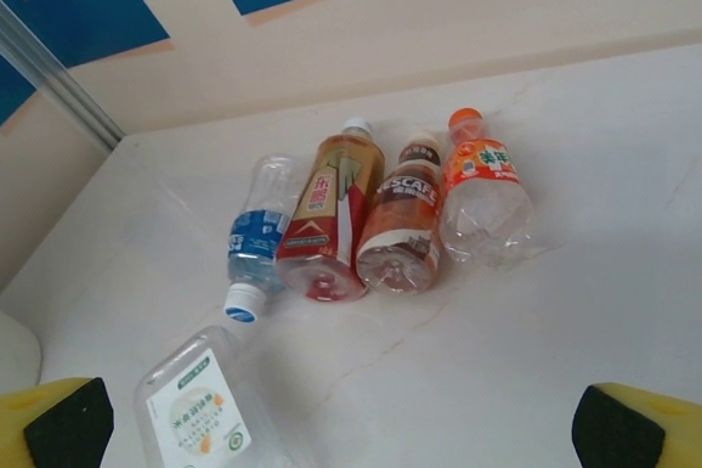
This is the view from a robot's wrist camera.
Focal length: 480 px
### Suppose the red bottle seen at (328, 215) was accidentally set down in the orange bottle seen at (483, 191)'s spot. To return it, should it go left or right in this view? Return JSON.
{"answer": "left"}

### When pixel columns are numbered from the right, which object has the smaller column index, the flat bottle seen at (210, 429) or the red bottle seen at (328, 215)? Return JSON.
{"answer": "the red bottle"}

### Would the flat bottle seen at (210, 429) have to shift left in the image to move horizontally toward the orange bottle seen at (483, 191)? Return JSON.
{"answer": "no"}

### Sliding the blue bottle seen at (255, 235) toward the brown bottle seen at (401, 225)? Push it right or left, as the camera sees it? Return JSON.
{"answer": "right"}

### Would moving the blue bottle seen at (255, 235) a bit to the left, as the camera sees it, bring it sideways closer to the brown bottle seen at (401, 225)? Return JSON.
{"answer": "no"}

